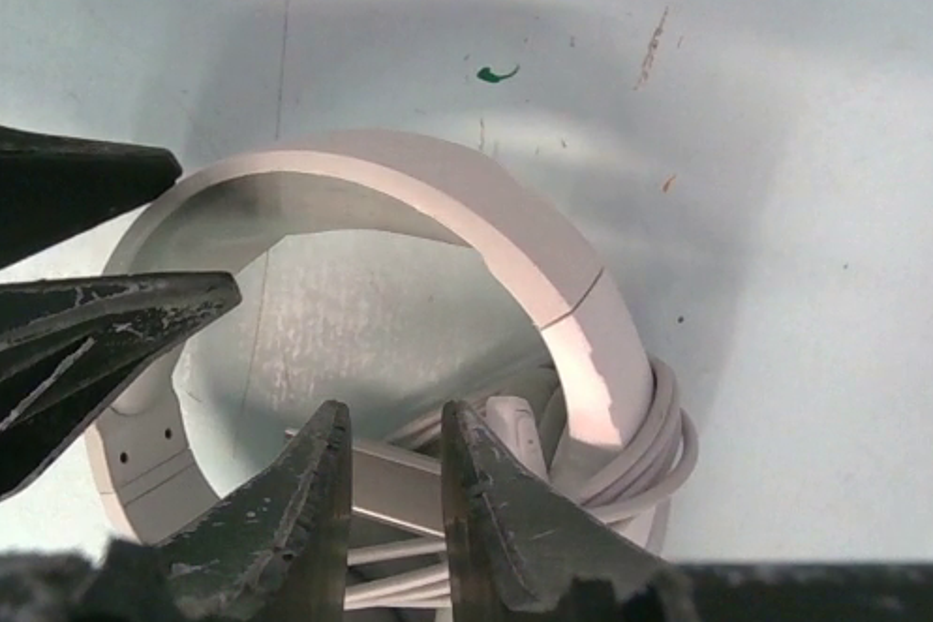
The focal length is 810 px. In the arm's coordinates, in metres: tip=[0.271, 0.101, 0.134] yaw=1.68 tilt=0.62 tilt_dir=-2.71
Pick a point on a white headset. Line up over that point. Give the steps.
White headset: at (387, 181)
Where the gripper would land: (484, 260)
Gap right in the image ≈ -0.014 m
Gap up in the image ≈ 0.036 m
Image right, in the arm's axes = (cos(yaw), sin(yaw)) = (cos(1.68), sin(1.68)) = (-0.109, 0.994)
Image up, in the arm's axes = (-sin(yaw), cos(yaw)) = (-0.994, -0.109)
Move = gap right * image right + gap up * image up = -0.014 * (-0.109, 0.994) + 0.036 * (-0.994, -0.109) = (-0.034, -0.018) m
Target = tip + move = (0.271, 0.101) + (-0.034, -0.018) = (0.237, 0.083) m
Length of the move = sqrt((-0.034)^2 + (-0.018)^2) = 0.038 m
Already lined up (within 0.02 m)? 0.038 >= 0.02, so no
